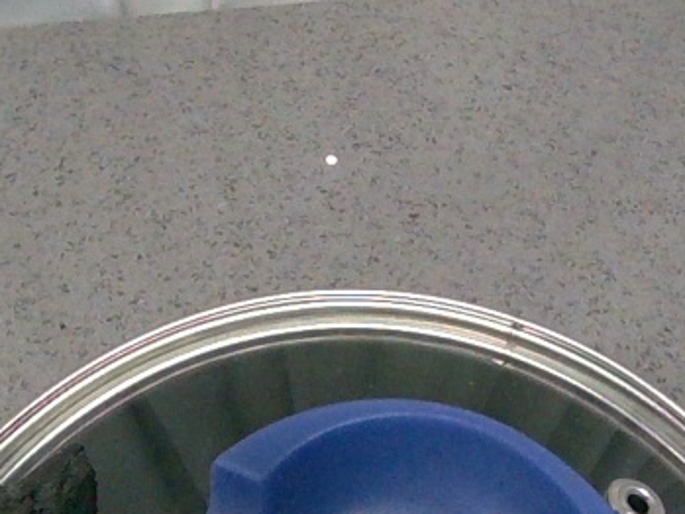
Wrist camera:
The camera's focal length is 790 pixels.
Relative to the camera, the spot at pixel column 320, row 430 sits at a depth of 8.9 centimeters.
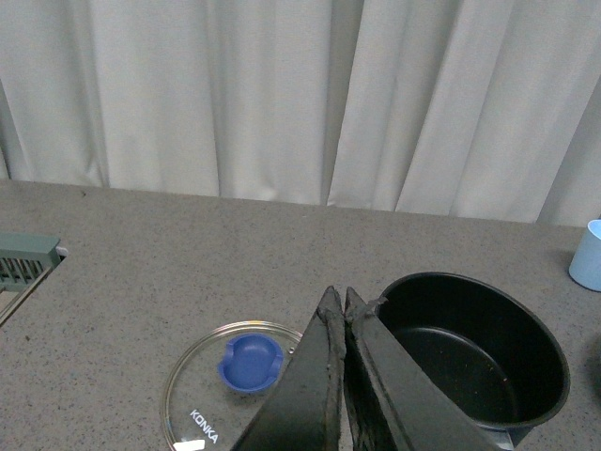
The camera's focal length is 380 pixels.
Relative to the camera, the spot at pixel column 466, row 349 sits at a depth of 42.5 centimeters.
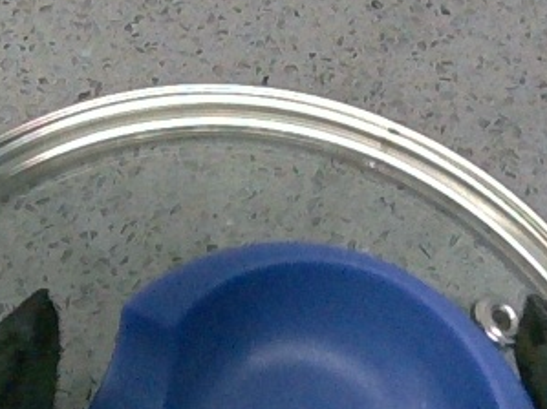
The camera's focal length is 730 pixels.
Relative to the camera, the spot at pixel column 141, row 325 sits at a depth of 8.1 centimeters.
